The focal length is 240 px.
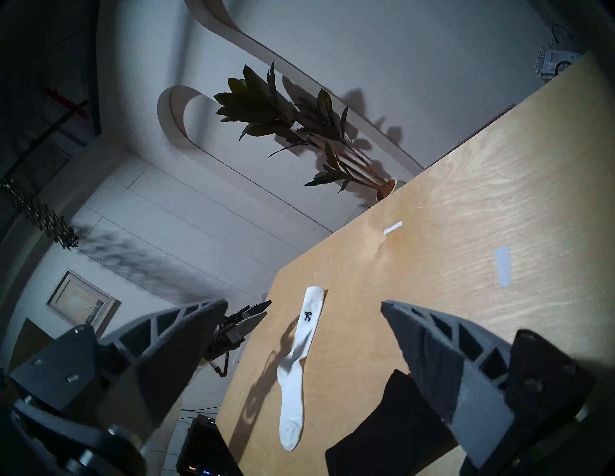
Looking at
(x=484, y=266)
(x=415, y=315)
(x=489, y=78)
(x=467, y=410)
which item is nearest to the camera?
(x=467, y=410)

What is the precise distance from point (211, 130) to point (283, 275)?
1920 millimetres

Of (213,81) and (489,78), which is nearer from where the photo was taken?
(489,78)

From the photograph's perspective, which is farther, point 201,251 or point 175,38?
point 201,251

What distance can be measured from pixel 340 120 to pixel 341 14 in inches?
25.34

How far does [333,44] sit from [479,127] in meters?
1.113

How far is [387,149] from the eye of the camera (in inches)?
64.54

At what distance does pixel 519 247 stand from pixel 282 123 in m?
1.540

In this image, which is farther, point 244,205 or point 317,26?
point 244,205

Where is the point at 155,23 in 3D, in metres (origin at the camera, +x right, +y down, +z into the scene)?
(-1.063, -1.522, 1.277)

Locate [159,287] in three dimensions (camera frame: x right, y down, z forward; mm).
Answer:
(-1345, 473, 2057)

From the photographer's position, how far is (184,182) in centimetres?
257.0

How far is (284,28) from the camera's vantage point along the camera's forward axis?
132.6cm

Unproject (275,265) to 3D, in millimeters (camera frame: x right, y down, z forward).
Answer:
(-328, 342, 2717)

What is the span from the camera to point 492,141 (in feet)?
0.939

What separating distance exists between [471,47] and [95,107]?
3279mm

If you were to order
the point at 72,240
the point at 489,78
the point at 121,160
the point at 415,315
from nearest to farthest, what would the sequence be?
the point at 415,315 → the point at 489,78 → the point at 72,240 → the point at 121,160

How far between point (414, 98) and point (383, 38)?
433 millimetres

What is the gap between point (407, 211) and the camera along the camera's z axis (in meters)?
0.396

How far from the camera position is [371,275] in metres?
0.396

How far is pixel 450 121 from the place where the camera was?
1.451 metres

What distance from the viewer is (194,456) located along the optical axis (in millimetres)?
1367

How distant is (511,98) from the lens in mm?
1158
